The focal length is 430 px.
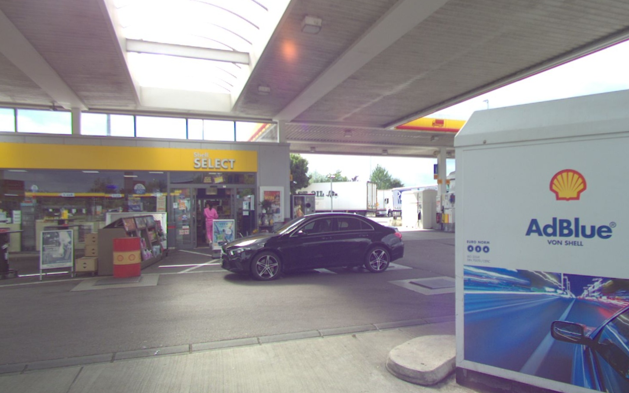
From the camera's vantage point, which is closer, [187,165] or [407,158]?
[187,165]

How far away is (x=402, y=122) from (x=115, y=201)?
15228mm

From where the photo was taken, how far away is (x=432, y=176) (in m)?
25.6

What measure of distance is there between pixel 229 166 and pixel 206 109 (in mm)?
2200

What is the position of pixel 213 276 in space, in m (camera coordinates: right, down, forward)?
(-2.41, 1.87, 10.57)

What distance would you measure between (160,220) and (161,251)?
6.91ft

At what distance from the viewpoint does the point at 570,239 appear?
3.03m

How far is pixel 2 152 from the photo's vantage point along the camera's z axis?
1473cm

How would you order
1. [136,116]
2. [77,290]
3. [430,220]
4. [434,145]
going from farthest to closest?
[430,220] > [434,145] > [136,116] > [77,290]

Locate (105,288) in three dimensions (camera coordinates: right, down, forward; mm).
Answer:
(-4198, 1808, 9007)

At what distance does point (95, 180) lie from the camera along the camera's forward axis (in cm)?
2289

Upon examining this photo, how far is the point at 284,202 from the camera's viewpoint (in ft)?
57.0

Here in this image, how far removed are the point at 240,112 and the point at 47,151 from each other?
21.1 feet

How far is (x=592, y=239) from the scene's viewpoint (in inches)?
115

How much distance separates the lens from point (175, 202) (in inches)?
659

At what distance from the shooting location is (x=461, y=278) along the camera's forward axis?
9.33 m

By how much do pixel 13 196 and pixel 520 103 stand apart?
25805mm

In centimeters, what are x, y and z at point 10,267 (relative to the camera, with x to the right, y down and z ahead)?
(-853, 195, 1279)

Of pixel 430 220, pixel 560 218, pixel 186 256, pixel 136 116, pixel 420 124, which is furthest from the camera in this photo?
pixel 430 220

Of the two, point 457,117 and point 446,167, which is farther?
point 446,167

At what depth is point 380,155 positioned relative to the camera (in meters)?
29.9

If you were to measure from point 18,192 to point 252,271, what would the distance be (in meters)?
19.3

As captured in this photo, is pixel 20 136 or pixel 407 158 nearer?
pixel 20 136
